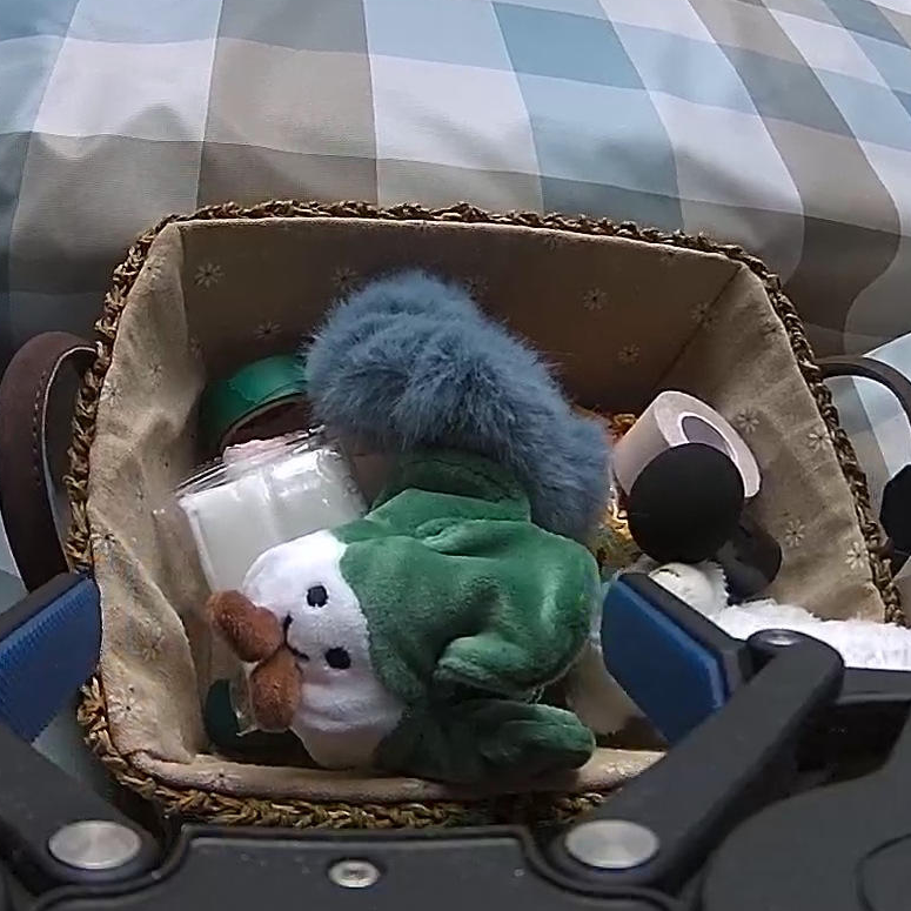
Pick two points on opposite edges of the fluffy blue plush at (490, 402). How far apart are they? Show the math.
True size ≈ 8.8 cm
Edge pixels: (322, 324), (608, 457)
Size in the image = √((608 − 322)² + (457 − 324)²) = 315 px
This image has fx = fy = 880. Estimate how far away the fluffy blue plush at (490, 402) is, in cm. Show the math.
Depth = focal length × true size / size in the image = 880 × 8.8 / 315 = 24.6 cm
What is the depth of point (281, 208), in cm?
28.1
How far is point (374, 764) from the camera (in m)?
0.184
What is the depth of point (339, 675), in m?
0.177
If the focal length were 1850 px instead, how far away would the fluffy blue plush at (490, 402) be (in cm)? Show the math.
Depth = focal length × true size / size in the image = 1850 × 8.8 / 315 = 51.7 cm
